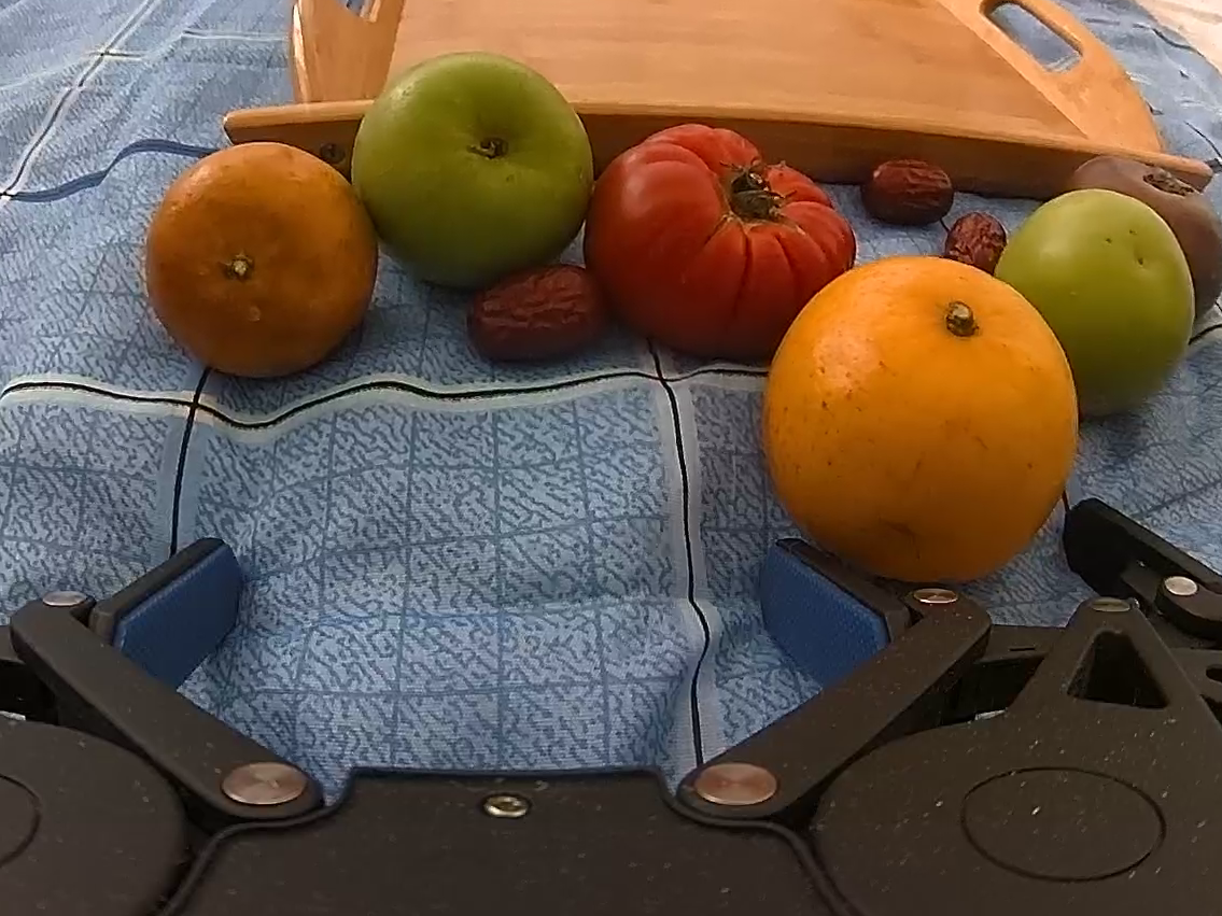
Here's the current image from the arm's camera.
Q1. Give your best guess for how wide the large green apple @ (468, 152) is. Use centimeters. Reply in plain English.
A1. The estimated width of the large green apple @ (468, 152) is 5.4 cm.

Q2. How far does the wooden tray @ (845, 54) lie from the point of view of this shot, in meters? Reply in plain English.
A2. In camera coordinates, the wooden tray @ (845, 54) has a depth of 0.309 m.

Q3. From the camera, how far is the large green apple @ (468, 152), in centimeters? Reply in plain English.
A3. The estimated depth of the large green apple @ (468, 152) from the camera is 17.7 cm.

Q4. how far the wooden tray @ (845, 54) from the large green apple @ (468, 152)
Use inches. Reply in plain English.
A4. Measured point to point, the wooden tray @ (845, 54) and the large green apple @ (468, 152) are 8.7 in apart.

